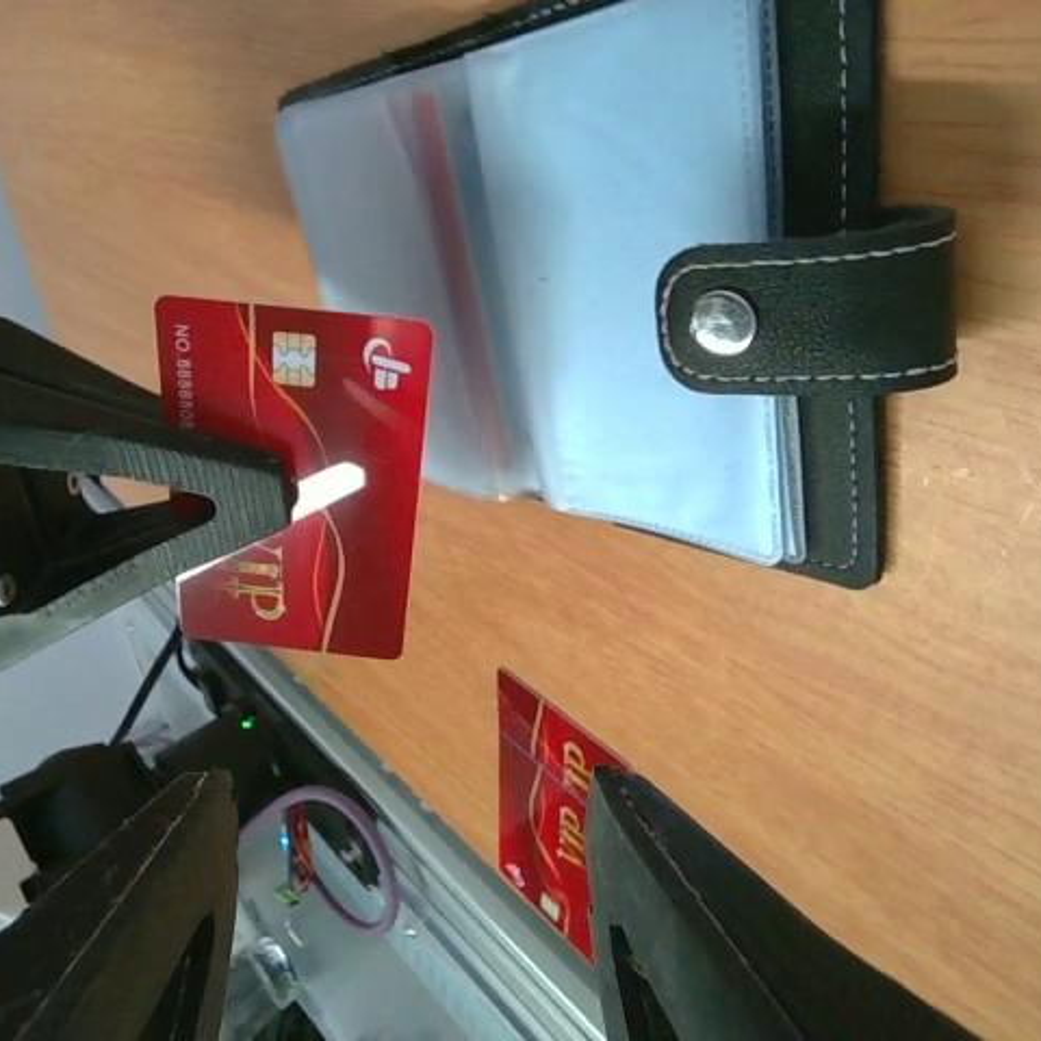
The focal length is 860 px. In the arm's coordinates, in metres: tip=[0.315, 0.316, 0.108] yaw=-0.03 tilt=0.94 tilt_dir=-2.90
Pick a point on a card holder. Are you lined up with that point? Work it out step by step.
Card holder: pixel (521, 183)
Where the gripper would land, going straight down: (865, 510)
Error right in the picture ≈ -0.077 m
Error up in the picture ≈ 0.035 m
Picture right, in the arm's axes = (cos(yaw), sin(yaw)) = (cos(-0.03), sin(-0.03)) = (1.000, -0.030)
Picture up, in the arm's axes = (-sin(yaw), cos(yaw)) = (0.030, 1.000)
Move = error right × picture right + error up × picture up = -0.077 × (1.000, -0.030) + 0.035 × (0.030, 1.000) = (-0.076, 0.037) m
Target = tip + move = (0.315, 0.316) + (-0.076, 0.037) = (0.239, 0.353) m
Length of the move = √((-0.076)² + 0.037²) = 0.085 m
Lined up (within 0.02 m)? 0.085 ≥ 0.02, so no
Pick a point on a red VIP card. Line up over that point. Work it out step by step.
Red VIP card: pixel (322, 389)
Where the gripper would land, going straight down: (865, 510)
Error right in the picture ≈ -0.084 m
Error up in the picture ≈ 0.000 m
Picture right, in the arm's axes = (cos(yaw), sin(yaw)) = (cos(-0.03), sin(-0.03)) = (1.000, -0.030)
Picture up, in the arm's axes = (-sin(yaw), cos(yaw)) = (0.030, 1.000)
Move = error right × picture right + error up × picture up = -0.084 × (1.000, -0.030) + 0.000 × (0.030, 1.000) = (-0.084, 0.003) m
Target = tip + move = (0.315, 0.316) + (-0.084, 0.003) = (0.231, 0.319) m
Length of the move = √((-0.084)² + 0.003²) = 0.084 m
Lined up before the move (within 0.02 m)? 0.084 ≥ 0.02, so no
